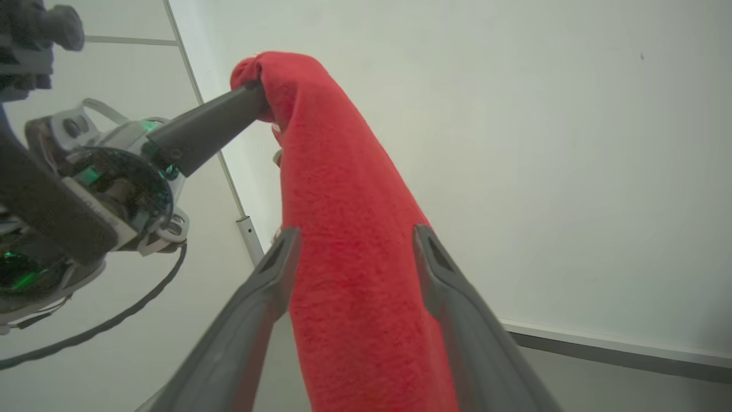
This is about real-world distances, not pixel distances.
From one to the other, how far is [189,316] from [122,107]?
0.53m

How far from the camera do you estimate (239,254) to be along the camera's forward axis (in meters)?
0.87

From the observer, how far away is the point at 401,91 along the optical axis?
0.57m

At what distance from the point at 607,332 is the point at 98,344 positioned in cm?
107.8

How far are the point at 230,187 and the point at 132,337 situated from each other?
0.46m

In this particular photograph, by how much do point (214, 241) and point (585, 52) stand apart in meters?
0.92

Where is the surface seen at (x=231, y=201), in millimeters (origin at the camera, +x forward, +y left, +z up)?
(857, 414, 80)

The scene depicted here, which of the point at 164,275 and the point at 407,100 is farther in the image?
the point at 164,275

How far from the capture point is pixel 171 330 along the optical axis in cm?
70.9

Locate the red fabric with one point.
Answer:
(343, 228)

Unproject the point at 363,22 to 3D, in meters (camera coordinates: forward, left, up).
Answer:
(0.549, 0.005, 0.407)

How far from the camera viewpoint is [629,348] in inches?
20.99

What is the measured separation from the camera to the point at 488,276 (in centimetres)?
64.1

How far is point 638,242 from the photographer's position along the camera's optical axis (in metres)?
0.47

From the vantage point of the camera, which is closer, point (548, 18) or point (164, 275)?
point (548, 18)

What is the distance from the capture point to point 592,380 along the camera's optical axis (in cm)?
53.0

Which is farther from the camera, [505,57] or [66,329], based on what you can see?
[66,329]

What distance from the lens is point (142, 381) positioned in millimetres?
654
